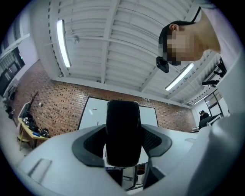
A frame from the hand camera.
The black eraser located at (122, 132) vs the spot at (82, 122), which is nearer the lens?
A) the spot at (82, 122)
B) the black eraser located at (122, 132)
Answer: B
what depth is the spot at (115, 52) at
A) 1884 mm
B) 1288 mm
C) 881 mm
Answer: B
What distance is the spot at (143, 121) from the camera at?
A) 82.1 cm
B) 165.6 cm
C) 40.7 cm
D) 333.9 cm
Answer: A
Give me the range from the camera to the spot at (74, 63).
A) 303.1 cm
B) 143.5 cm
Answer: B
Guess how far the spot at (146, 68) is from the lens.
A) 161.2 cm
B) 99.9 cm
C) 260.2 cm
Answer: A
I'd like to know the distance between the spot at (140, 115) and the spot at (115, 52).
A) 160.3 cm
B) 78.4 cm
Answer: A
